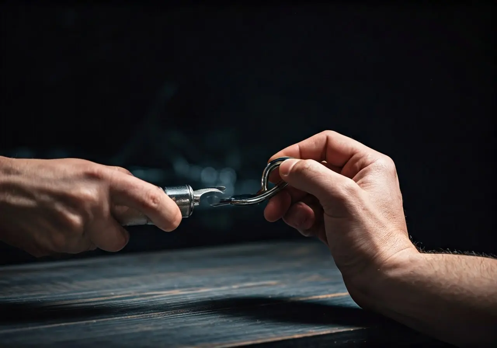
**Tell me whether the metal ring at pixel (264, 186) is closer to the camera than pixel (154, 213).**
no

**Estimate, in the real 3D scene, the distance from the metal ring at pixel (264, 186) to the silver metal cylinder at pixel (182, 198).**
9.1cm

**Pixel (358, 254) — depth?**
55.7cm

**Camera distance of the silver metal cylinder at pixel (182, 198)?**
56.6cm

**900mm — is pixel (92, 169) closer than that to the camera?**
yes

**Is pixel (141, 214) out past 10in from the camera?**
yes

